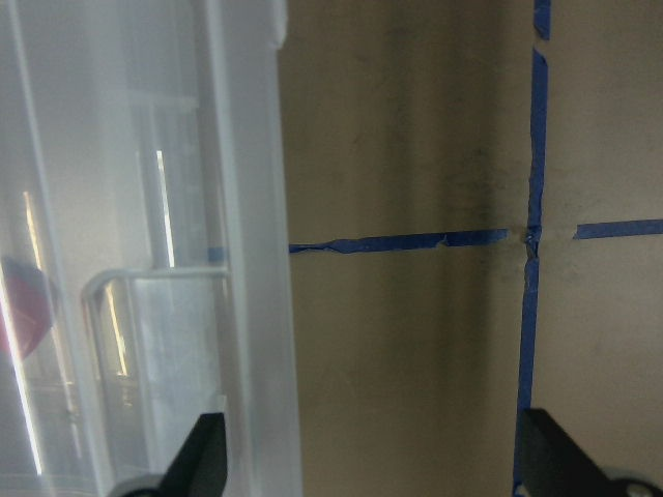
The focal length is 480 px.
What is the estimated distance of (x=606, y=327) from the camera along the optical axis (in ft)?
1.100

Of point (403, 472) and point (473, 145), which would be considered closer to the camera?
point (473, 145)

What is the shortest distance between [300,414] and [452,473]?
125 mm

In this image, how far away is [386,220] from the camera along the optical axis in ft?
1.018

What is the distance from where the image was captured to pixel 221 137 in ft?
0.956

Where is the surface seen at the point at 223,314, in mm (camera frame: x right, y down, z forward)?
(-76, 46, 319)

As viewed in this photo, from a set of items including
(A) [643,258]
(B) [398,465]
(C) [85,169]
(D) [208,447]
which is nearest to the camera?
(D) [208,447]

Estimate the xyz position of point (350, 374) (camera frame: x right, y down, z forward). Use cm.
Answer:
(0.9, 9.1, 33.6)

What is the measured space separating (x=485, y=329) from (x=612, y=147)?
144mm

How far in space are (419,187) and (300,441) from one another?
0.657 feet

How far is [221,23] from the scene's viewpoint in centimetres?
27.6

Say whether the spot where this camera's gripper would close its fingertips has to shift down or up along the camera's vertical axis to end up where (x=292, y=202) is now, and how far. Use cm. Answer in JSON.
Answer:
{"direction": "up", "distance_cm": 8.7}

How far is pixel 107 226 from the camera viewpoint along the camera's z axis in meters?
0.296

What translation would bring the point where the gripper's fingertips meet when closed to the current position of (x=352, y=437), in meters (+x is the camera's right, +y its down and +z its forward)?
(0.000, 0.080, 0.189)

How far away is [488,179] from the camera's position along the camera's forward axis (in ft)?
1.005

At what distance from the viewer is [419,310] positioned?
1.071ft

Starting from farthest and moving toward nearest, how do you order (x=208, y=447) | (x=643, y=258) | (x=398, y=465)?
(x=398, y=465)
(x=643, y=258)
(x=208, y=447)

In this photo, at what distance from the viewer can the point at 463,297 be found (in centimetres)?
32.5

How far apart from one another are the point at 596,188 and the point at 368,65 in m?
0.167

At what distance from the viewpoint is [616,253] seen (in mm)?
322

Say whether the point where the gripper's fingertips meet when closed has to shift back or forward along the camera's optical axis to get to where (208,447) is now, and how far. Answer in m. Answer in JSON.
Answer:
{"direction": "back", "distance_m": 0.034}

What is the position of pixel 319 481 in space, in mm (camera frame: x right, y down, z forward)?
(-14, 177, 357)

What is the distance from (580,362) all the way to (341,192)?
0.211 metres

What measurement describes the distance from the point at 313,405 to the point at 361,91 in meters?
0.216

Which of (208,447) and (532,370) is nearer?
(208,447)

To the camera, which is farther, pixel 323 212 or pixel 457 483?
pixel 457 483

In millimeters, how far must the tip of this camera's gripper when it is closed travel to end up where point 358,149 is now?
184
